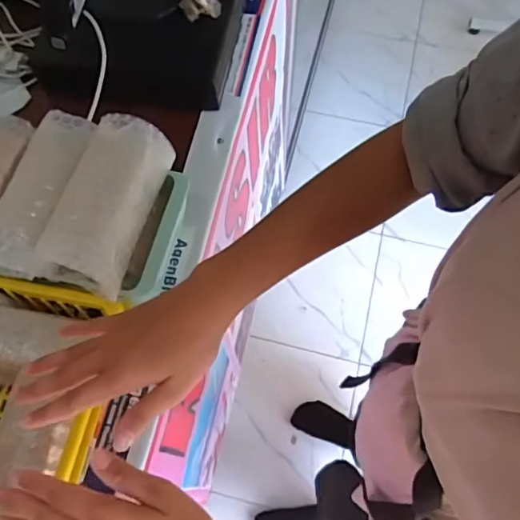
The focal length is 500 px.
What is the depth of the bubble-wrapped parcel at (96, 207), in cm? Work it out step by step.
Endpoints: (150, 123), (76, 272)
Real size ≈ 14.8 cm
Size in the image = √((150 − 76)² + (272 − 123)²) = 166 px
Depth = focal length × real size ÷ size in the image = 500 × 14.8 ÷ 166 = 44.6 cm
